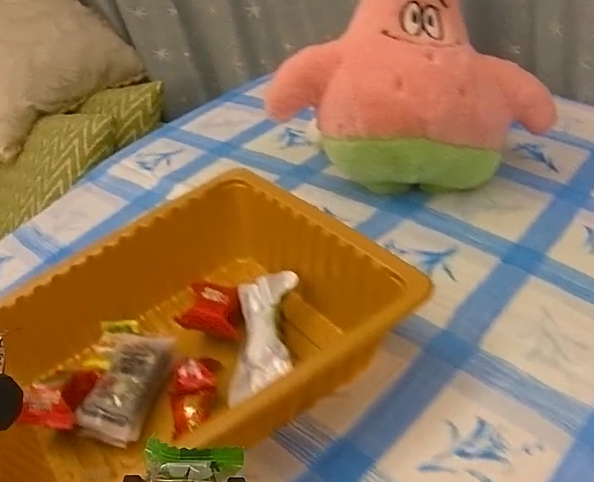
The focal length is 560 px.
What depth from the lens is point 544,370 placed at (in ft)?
1.078

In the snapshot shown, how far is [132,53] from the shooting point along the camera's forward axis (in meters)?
1.285

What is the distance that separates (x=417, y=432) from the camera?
1.020ft

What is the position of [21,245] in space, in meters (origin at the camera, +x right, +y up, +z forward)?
(-0.286, 0.002, 0.549)

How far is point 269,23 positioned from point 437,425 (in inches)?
33.26

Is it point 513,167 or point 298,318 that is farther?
point 513,167

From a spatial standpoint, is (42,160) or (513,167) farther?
(42,160)

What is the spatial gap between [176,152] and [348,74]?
0.273 m

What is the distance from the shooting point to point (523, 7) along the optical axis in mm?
704

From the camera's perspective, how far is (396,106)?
0.426 metres

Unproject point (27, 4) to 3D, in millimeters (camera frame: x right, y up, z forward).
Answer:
(-605, 603, 1186)

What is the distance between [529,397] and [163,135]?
0.533 metres

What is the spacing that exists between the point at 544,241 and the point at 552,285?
0.052 metres

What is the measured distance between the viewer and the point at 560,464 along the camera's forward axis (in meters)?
0.276

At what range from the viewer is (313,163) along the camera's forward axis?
57.3cm

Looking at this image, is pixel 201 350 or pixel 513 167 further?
pixel 513 167

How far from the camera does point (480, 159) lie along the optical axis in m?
0.457
